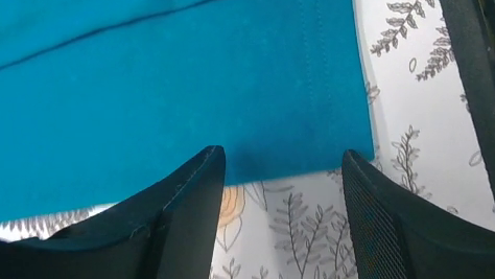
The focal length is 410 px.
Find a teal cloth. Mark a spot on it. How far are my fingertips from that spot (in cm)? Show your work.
Where the fingertips would meet: at (280, 156), depth ≈ 14.9 cm
Teal cloth: at (252, 72), depth ≈ 16.2 cm
Forward = object depth − fingertip depth = 16.2 − 14.9 = 1.3 cm
Right of the fingertips ≈ -1.1 cm
Down from the fingertips ≈ -3.2 cm
Distance = √(forward² + right² + down²) = √(1.3² + (-1.1)² + (-3.2)²) = 3.6 cm
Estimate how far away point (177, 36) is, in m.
0.165
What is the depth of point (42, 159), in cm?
17.7
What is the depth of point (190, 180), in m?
0.108
